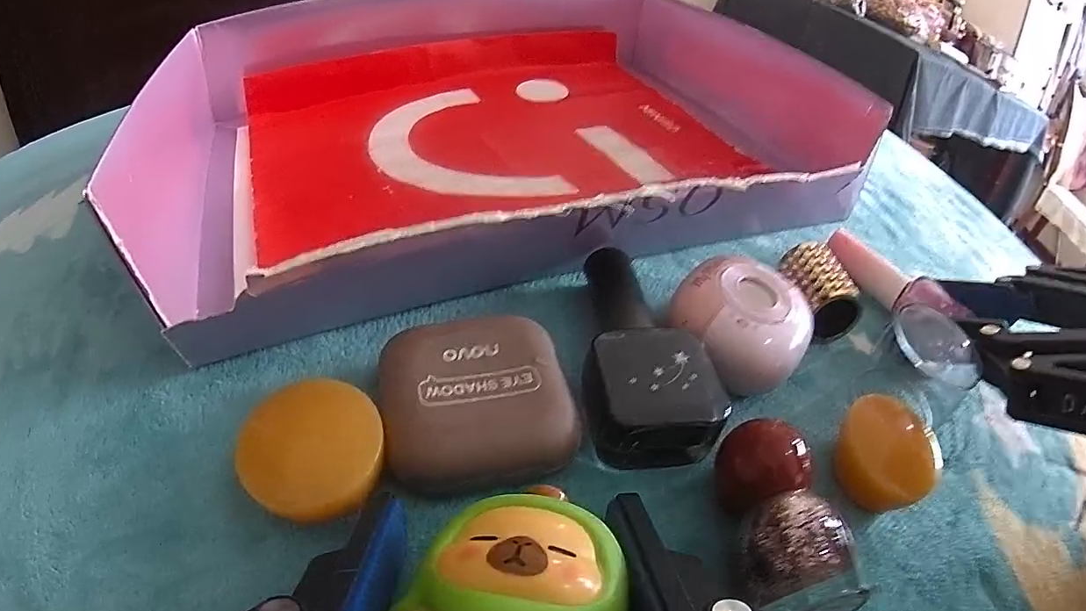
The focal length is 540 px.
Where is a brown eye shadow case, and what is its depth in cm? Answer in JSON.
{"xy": [481, 403], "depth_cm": 12.8}
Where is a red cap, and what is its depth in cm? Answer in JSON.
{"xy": [763, 463], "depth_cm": 11.5}
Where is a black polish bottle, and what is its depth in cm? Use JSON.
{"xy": [652, 381], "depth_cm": 13.3}
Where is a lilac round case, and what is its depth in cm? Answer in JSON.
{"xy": [744, 324], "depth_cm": 14.4}
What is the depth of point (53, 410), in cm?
13.8
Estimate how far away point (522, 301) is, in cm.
17.7
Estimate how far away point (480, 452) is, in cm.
12.2
